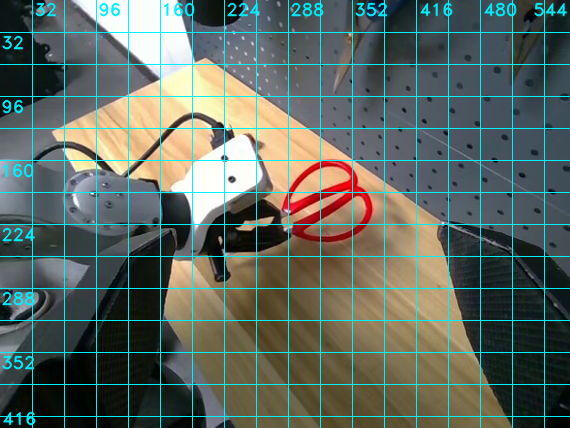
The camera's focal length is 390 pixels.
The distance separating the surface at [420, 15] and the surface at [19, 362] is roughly 33.5 centimetres.
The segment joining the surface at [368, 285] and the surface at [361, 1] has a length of 25.4 centimetres.
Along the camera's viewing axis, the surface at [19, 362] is 5.4 centimetres out.
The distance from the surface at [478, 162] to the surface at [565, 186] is 7.1 centimetres.
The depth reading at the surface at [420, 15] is 30.0 centimetres.
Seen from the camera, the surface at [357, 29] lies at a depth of 32.0 centimetres.
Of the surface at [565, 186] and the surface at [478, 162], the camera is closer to the surface at [565, 186].
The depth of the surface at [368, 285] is 38.6 centimetres.
